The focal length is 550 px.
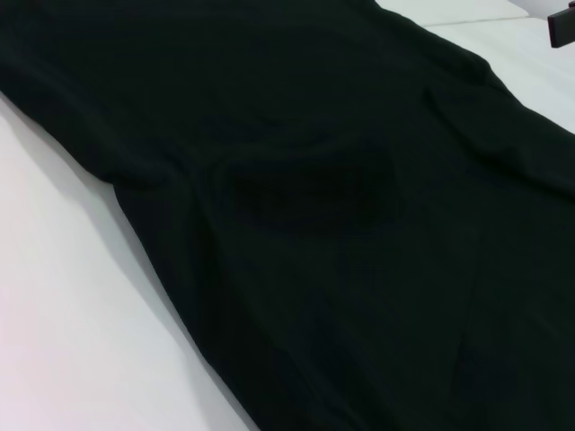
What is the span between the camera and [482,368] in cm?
26.7

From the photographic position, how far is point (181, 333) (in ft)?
0.809

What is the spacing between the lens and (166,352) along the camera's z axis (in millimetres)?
236

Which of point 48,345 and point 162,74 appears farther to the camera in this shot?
point 162,74

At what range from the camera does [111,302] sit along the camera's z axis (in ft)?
0.814

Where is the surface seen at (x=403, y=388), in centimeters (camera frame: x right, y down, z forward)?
(5.4, 7.6, 24.5)

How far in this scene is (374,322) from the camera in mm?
270

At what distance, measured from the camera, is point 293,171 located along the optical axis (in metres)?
0.345

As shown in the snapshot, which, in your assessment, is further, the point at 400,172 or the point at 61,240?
the point at 400,172

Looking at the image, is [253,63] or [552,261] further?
[253,63]

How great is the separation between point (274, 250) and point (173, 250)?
0.053 m

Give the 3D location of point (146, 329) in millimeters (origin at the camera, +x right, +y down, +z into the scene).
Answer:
(-59, 49, 242)

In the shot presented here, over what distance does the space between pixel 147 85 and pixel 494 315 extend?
26.6 centimetres

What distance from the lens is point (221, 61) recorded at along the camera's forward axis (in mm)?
440

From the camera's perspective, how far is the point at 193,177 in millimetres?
317

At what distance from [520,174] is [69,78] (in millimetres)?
334

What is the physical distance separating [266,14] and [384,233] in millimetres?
307

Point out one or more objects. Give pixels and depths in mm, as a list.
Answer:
- black shirt (305, 189): 337 mm
